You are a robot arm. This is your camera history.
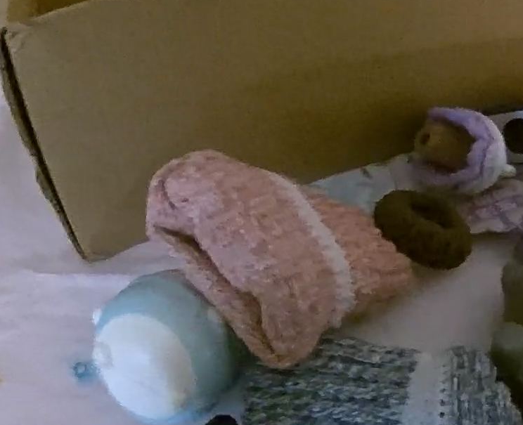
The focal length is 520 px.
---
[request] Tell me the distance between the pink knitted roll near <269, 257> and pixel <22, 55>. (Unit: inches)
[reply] 3.8
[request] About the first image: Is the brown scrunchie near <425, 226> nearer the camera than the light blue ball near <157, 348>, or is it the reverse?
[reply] light blue ball
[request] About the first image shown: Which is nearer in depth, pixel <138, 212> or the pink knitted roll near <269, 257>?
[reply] pink knitted roll near <269, 257>
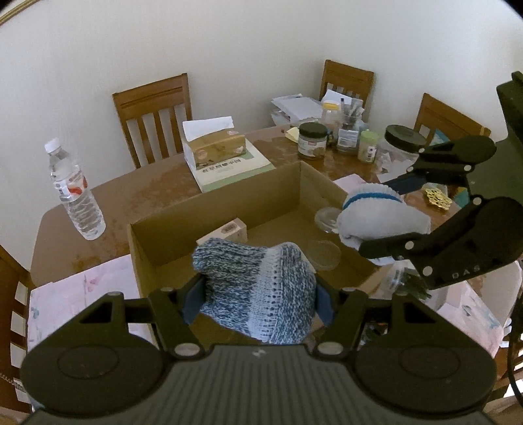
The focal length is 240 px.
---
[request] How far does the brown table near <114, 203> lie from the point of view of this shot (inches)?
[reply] 19.9
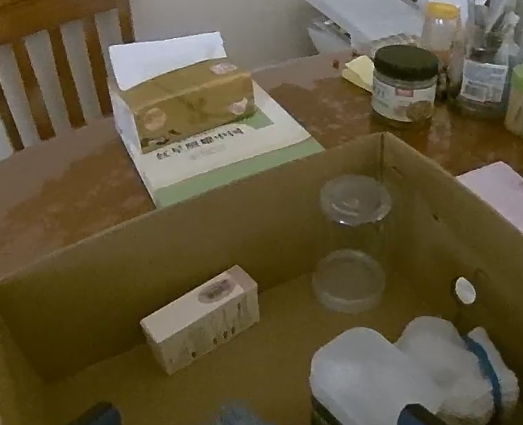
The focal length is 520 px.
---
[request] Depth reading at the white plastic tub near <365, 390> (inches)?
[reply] 9.1
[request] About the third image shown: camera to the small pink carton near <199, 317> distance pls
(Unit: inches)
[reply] 12.7
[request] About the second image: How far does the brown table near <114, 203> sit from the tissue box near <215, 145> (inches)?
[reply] 10.9
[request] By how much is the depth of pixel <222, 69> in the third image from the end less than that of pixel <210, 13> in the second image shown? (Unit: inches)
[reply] 27.4
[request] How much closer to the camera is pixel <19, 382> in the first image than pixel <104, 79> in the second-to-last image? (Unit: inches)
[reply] 26.4
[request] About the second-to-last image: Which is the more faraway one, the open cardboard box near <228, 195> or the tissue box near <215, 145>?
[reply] tissue box
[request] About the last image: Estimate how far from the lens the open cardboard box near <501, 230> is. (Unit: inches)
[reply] 11.1
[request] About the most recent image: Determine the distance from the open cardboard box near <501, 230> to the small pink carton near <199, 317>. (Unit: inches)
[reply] 7.7
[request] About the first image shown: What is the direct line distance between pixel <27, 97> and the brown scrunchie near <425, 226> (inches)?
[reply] 5.7
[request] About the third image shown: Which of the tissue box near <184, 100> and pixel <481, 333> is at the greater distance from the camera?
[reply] tissue box near <184, 100>
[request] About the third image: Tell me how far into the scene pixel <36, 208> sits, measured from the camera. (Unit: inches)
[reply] 19.8
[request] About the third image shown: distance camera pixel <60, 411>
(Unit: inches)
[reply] 12.3
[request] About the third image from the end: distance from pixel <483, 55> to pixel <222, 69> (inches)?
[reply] 4.7
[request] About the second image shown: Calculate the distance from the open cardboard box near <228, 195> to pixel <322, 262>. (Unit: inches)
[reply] 6.9
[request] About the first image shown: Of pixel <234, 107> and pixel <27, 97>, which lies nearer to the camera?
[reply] pixel <27, 97>
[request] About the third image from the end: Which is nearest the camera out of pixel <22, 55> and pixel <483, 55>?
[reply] pixel <22, 55>
